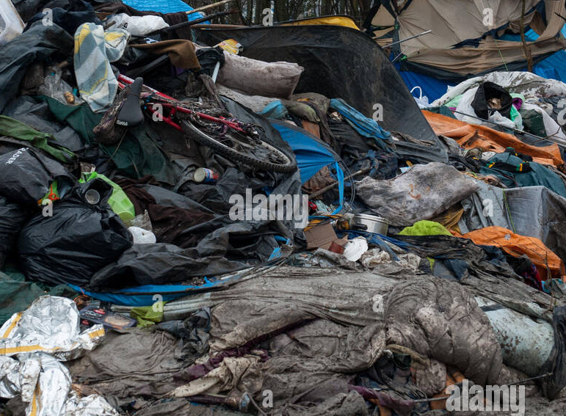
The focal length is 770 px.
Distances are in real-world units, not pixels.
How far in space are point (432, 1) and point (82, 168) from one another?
823 centimetres

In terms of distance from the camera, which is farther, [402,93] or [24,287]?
[402,93]

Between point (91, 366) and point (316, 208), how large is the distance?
2457 mm

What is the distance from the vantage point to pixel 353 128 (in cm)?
709

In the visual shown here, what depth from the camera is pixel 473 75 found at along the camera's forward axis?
11.7m

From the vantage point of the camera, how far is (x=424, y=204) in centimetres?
593

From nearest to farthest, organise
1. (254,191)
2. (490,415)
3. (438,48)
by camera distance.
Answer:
1. (490,415)
2. (254,191)
3. (438,48)

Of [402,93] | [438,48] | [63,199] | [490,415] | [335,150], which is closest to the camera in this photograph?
[490,415]

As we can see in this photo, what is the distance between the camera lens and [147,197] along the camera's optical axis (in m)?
5.23

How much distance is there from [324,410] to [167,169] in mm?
2584

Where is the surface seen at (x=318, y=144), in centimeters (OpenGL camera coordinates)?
(29, 52, -632)

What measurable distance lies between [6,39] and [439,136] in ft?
14.2

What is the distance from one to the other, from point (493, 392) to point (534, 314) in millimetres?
686

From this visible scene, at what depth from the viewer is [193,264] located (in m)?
4.62

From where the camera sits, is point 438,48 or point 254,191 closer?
point 254,191

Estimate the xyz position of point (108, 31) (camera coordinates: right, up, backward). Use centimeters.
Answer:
(-141, 142, -623)

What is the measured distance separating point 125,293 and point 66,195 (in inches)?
30.4

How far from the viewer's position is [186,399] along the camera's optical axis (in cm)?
366

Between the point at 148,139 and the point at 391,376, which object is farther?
the point at 148,139

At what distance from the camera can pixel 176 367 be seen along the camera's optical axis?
155 inches

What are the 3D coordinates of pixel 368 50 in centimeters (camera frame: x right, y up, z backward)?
(86, 159, -784)

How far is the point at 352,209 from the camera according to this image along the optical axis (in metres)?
5.99

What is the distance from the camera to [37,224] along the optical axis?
456 cm
